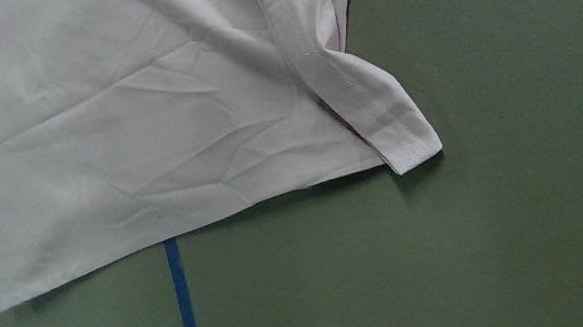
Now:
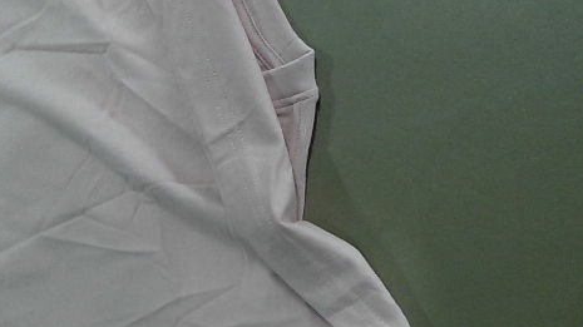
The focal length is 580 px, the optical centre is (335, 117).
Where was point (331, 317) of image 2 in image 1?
[371, 136]
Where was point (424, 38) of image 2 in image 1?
out of view
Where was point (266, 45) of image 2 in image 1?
out of view
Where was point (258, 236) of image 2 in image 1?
[306, 70]
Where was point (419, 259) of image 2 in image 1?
[449, 83]
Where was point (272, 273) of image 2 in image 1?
[318, 103]
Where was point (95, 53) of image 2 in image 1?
out of view
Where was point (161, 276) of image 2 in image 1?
[221, 112]
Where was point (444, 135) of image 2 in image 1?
out of view
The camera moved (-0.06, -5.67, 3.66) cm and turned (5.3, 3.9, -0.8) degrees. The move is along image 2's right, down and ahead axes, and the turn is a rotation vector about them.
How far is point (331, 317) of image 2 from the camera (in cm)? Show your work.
In image 1: (371, 136)
Lens distortion: small
Without the rotation = (371, 136) rotated by (-5.3, -3.9, 0.8) degrees = (331, 190)
Shift in y = 190 - 317 = -127 px
Pixels from centre = 190 - 117 = 73 px
Depth = (focal length · move down - pixels from centre · move ahead) / shift = (580 · (-5.67) - 73 · 3.66) / (-127) = (-3288.6 - 267.18) / (-127) = -3555.78 / (-127) = 28.0 cm
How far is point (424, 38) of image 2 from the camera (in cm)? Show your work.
In image 1: out of view, so can't triangulate
Depth ≈ 28.2 cm
